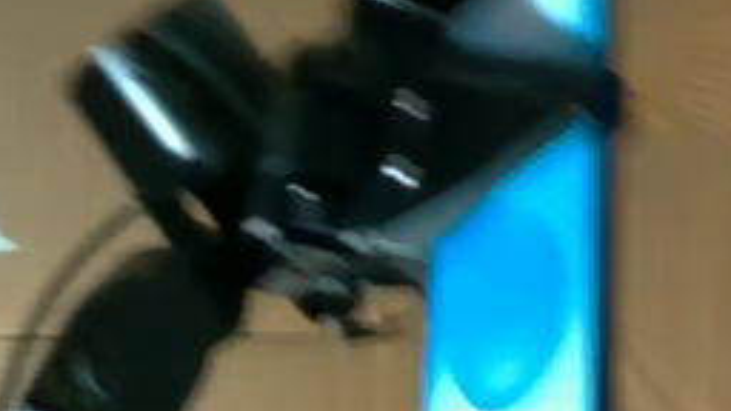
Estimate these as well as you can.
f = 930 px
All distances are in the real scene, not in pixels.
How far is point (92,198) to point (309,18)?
about 0.26 meters
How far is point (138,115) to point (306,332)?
about 0.64 meters
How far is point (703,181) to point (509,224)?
about 0.39 meters
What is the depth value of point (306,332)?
about 0.97 meters
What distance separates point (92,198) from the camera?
about 0.91 meters
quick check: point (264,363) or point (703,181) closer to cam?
point (703,181)
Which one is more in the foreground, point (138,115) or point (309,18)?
point (138,115)
